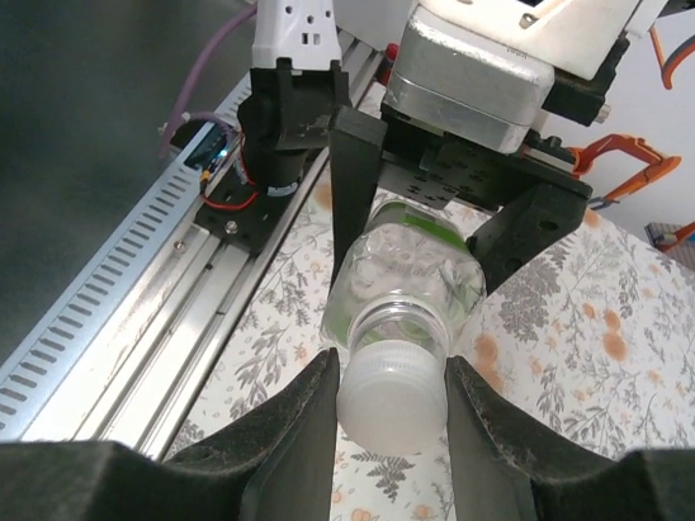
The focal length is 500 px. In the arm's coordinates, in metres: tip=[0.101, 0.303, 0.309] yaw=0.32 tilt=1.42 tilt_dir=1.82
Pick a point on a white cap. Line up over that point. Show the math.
White cap: pixel (392, 396)
Spot straight below the gripper: (393, 366)
Gap right in the picture ≈ -0.004 m
Gap up in the picture ≈ -0.012 m
Picture right, in the arm's axes = (cos(yaw), sin(yaw)) = (cos(0.32), sin(0.32)) = (0.949, 0.315)
Picture up, in the arm's axes = (-sin(yaw), cos(yaw)) = (-0.315, 0.949)
Move = gap right × picture right + gap up × picture up = -0.004 × (0.949, 0.315) + (-0.012) × (-0.315, 0.949) = (0.000, -0.013) m
Target = tip + move = (0.101, 0.303) + (0.000, -0.013) = (0.101, 0.290) m
Length of the move = √(0.000² + (-0.013)²) = 0.013 m
Already lined up (within 0.02 m)? 0.013 < 0.02, so yes
